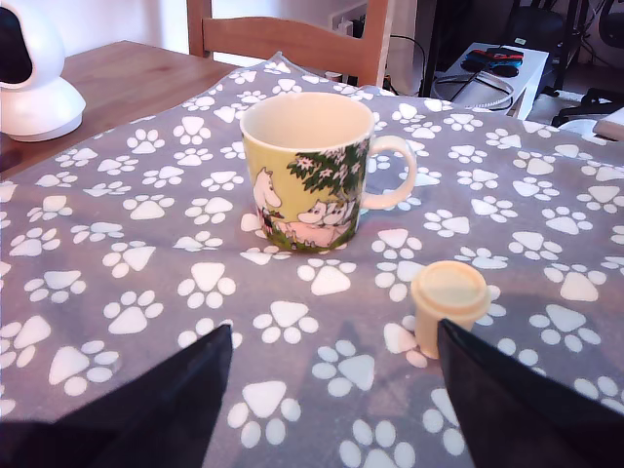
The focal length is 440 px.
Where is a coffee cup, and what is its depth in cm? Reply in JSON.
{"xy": [309, 171], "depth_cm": 24.8}
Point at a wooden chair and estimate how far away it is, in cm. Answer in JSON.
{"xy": [293, 39], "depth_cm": 63.2}
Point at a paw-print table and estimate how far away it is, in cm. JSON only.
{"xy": [128, 244], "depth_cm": 29.3}
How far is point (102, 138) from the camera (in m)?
0.41
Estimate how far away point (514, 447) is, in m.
0.09
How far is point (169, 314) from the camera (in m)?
0.25
